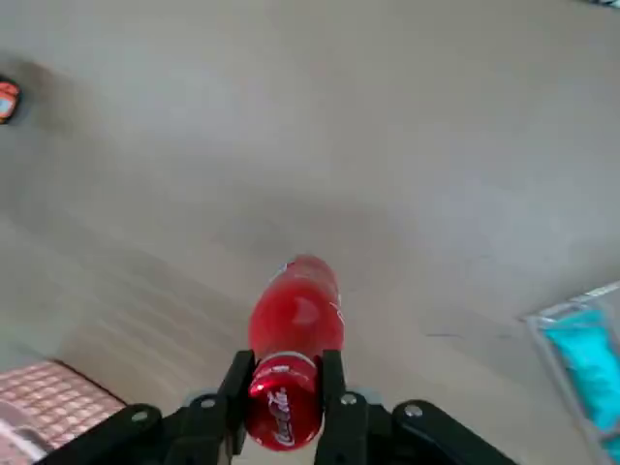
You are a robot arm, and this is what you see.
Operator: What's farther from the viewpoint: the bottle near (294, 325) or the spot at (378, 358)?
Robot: spot at (378, 358)
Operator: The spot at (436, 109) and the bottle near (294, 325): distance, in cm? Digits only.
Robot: 39.9
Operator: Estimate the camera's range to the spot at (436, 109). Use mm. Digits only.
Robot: 468
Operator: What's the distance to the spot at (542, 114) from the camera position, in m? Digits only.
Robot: 0.439
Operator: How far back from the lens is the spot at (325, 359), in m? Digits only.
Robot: 0.135
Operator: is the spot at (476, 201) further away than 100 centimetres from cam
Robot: No.
